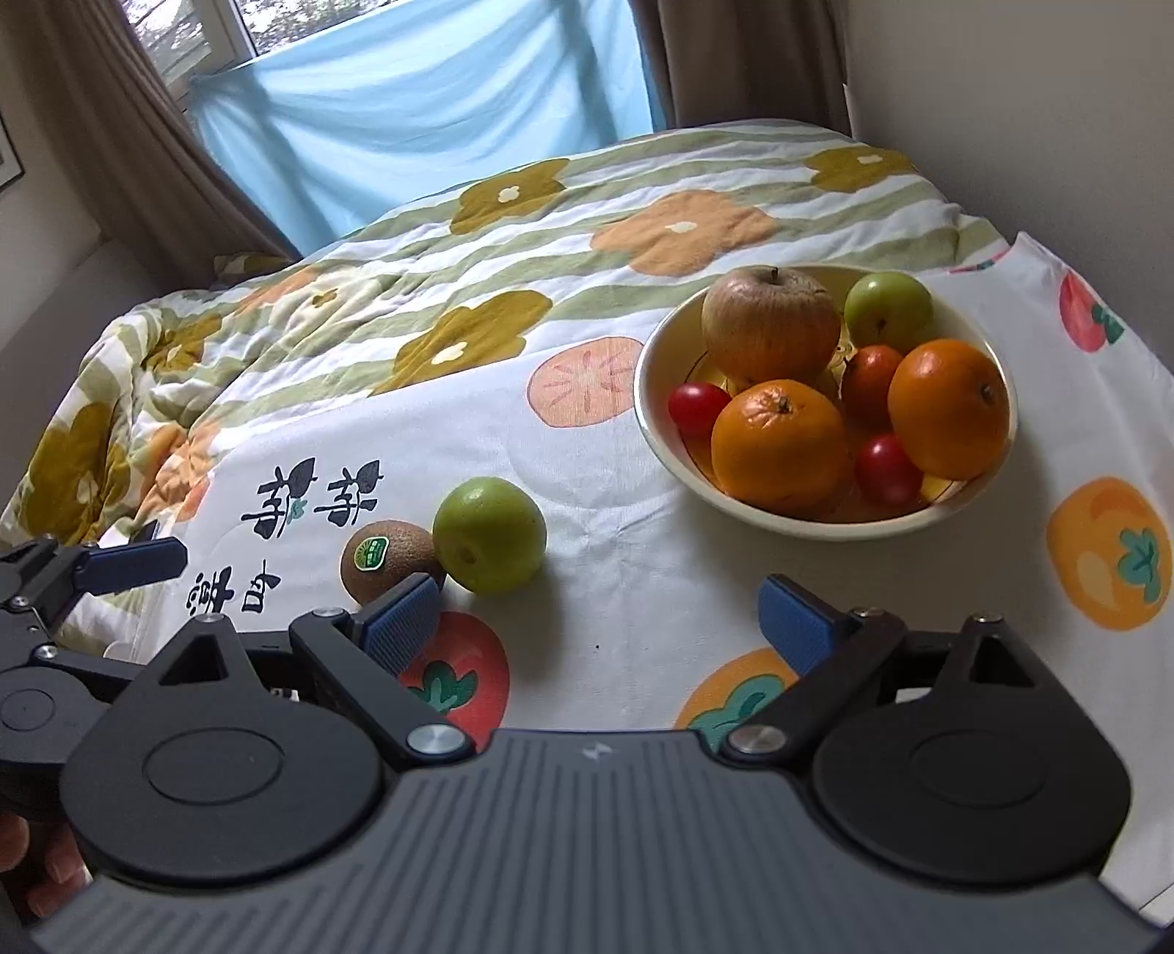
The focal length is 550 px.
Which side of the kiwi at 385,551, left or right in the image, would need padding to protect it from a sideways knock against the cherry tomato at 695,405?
right
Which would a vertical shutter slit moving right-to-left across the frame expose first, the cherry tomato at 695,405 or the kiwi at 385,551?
the cherry tomato
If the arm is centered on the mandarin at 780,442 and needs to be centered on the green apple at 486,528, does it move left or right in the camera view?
left
